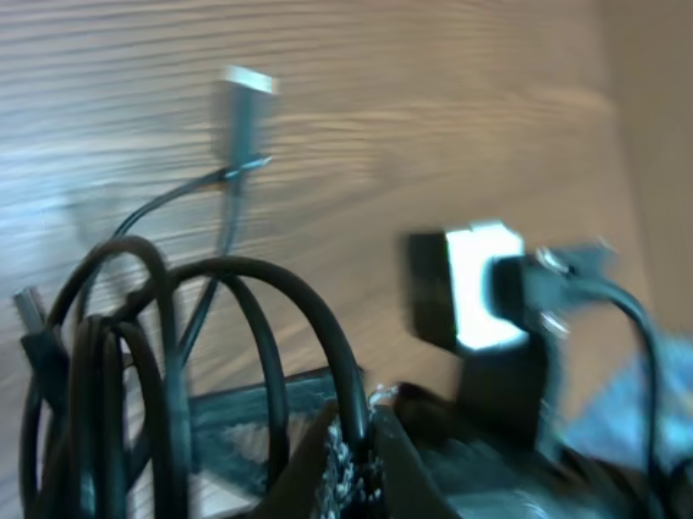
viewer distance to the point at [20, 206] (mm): 276
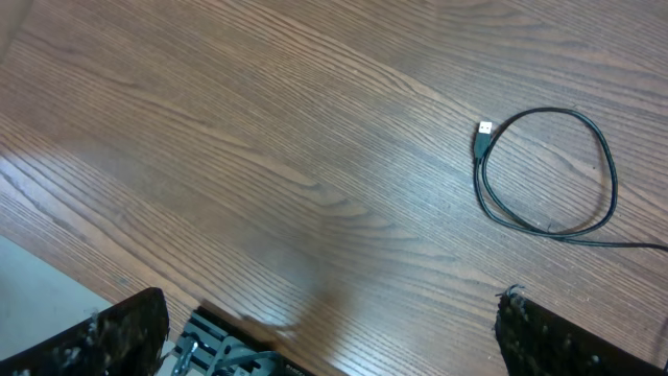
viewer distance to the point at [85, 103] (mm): 442
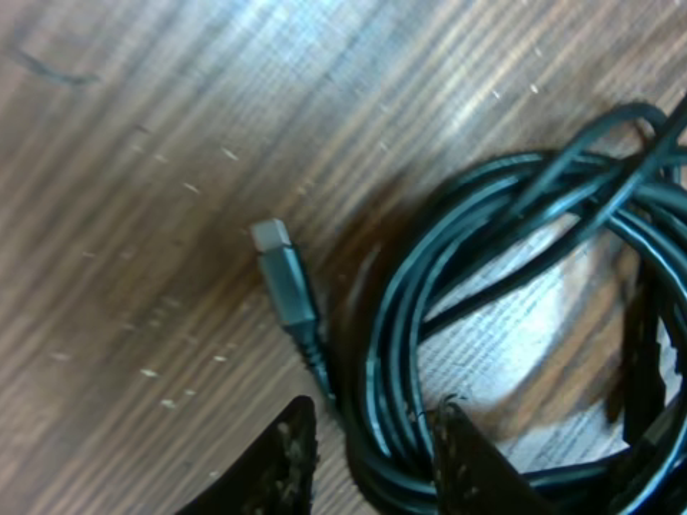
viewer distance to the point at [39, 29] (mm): 109
